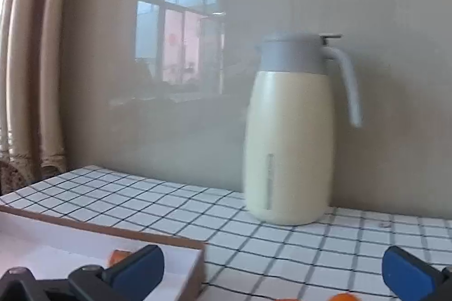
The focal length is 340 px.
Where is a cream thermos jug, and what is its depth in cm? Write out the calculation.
Pixel: (291, 121)
Endpoints: (296, 224), (310, 33)
Span in pixels = sqrt((310 - 296)**2 + (224 - 33)**2) = 192 px
True span ~ 27.1 cm
Depth = focal length * true span / span in pixels = 340 * 27.1 / 192 = 48.0 cm
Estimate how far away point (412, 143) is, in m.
0.525
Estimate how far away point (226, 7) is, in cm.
57.1
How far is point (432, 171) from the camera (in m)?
0.524
